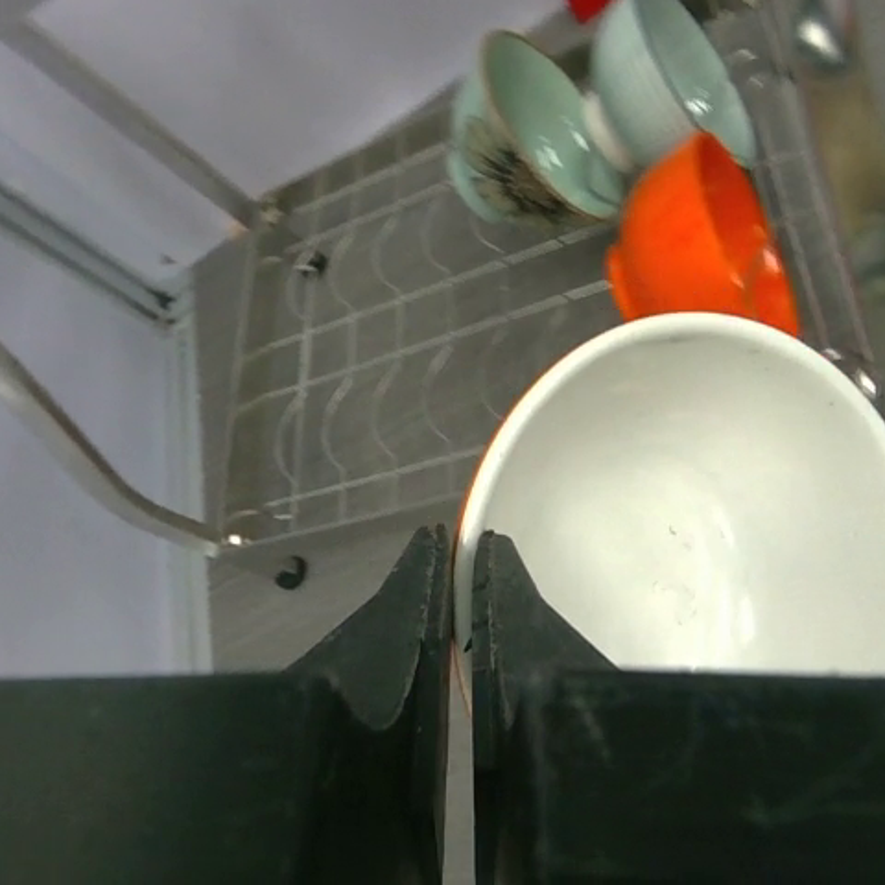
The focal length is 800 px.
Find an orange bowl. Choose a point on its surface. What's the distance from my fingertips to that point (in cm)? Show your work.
Where the fingertips would meet: at (458, 543), depth ≈ 14.9 cm
Orange bowl: at (692, 257), depth ≈ 32.0 cm
Forward = object depth - fingertip depth = 32.0 - 14.9 = 17.1 cm
Right of the fingertips ≈ 9.1 cm
Down from the fingertips ≈ -9.4 cm
Distance = √(forward² + right² + down²) = √(17.1² + 9.1² + (-9.4)²) = 21.5 cm
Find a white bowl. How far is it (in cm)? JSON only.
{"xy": [697, 489], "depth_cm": 20.4}
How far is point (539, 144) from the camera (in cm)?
47.9
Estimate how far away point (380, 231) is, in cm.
57.7
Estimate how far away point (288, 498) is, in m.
0.51
